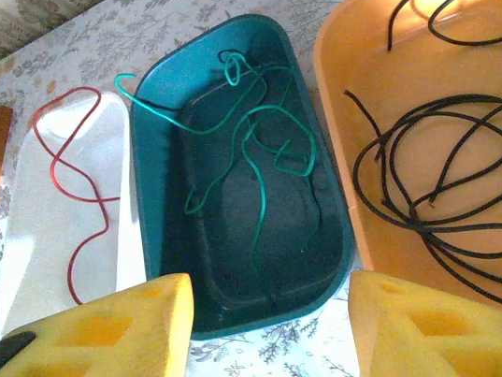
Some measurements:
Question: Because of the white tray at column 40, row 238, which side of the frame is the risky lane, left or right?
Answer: Left

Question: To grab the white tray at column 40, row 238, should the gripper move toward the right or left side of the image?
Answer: Left

